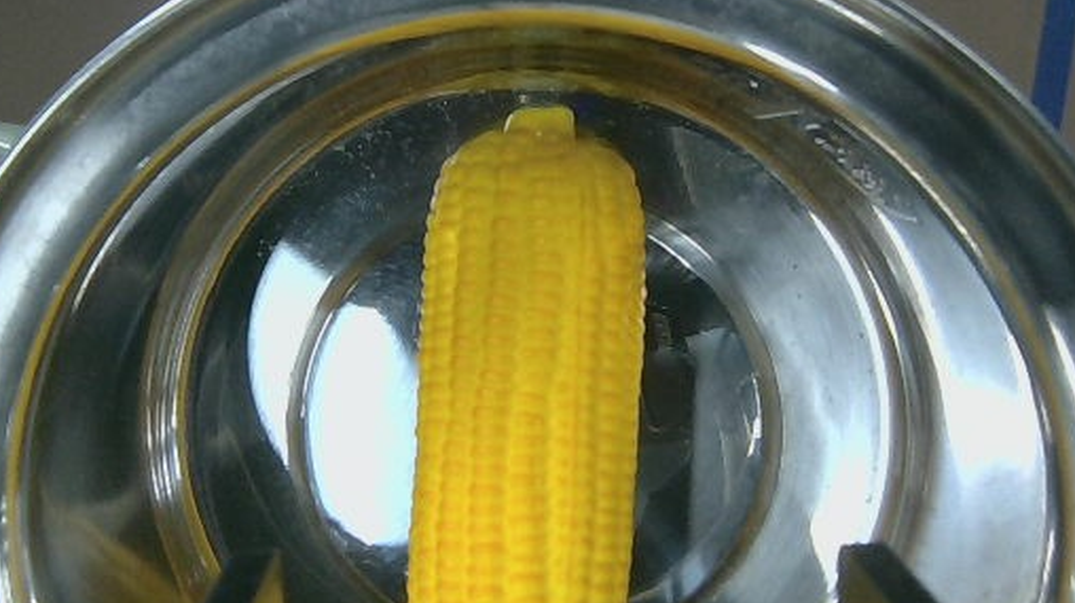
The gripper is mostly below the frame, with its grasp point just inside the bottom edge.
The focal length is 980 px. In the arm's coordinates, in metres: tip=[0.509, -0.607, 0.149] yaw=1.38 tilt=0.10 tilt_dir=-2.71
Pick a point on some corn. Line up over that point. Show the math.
Corn: pixel (534, 242)
Spot straight below the gripper: (552, 490)
Gap right in the picture ≈ -0.003 m
Gap up in the picture ≈ 0.052 m
Picture right, in the arm's axes = (cos(yaw), sin(yaw)) = (cos(1.38), sin(1.38)) = (0.190, 0.982)
Picture up, in the arm's axes = (-sin(yaw), cos(yaw)) = (-0.982, 0.190)
Move = gap right × picture right + gap up × picture up = -0.003 × (0.190, 0.982) + 0.052 × (-0.982, 0.190) = (-0.052, 0.007) m
Goal = tip + move = (0.509, -0.607) + (-0.052, 0.007) = (0.457, -0.600) m
Length of the move = √((-0.052)² + 0.007²) = 0.052 m
Lined up to begin with (within 0.02 m)? 0.052 ≥ 0.02, so no
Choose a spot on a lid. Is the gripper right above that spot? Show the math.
Lid: pixel (159, 379)
Spot straight below the gripper: (552, 490)
Gap right in the picture ≈ -0.095 m
Gap up in the picture ≈ 0.019 m
Picture right, in the arm's axes = (cos(yaw), sin(yaw)) = (cos(1.38), sin(1.38)) = (0.190, 0.982)
Picture up, in the arm's axes = (-sin(yaw), cos(yaw)) = (-0.982, 0.190)
Move = gap right × picture right + gap up × picture up = -0.095 × (0.190, 0.982) + 0.019 × (-0.982, 0.190) = (-0.037, -0.090) m
Goal = tip + move = (0.509, -0.607) + (-0.037, -0.090) = (0.472, -0.697) m
Length of the move = √((-0.037)² + (-0.090)²) = 0.097 m
Lined up (within 0.02 m)? 0.097 ≥ 0.02, so no
